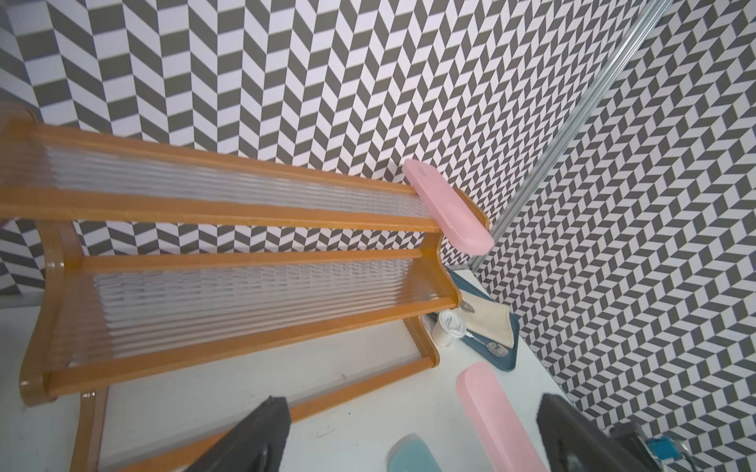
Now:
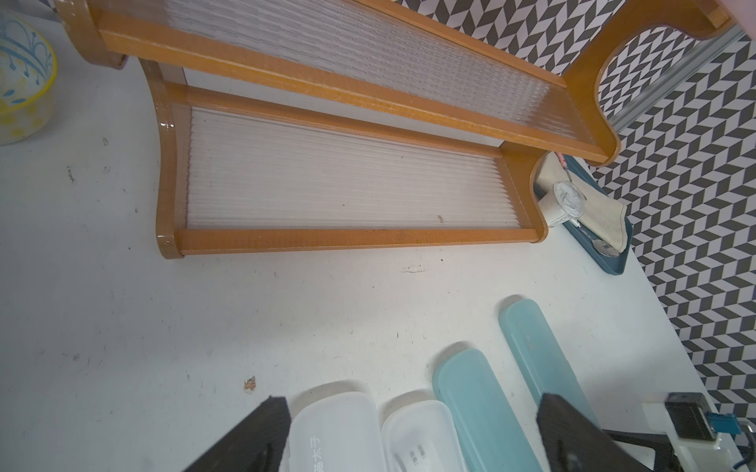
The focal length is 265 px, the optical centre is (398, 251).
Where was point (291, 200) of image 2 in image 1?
[204, 405]
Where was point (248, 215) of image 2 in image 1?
[161, 436]
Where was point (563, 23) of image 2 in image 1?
hidden
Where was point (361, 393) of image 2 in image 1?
out of view
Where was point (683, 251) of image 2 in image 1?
[559, 333]
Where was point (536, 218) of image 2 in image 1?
[429, 347]
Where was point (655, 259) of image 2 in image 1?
[545, 343]
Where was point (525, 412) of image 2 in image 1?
out of view
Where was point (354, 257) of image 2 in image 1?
hidden
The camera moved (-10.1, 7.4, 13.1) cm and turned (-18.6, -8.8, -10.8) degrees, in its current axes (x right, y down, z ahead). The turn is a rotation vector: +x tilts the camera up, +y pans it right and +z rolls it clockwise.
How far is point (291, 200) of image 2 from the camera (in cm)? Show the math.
Match in image 1: (204, 405)
Lens distortion: small, but non-square pixels can throw off triangulation
Estimated depth ≈ 30.1 cm
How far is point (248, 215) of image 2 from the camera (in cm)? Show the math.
Match in image 1: (161, 436)
Lens distortion: small, but non-square pixels can throw off triangulation
Estimated depth ≈ 27.5 cm
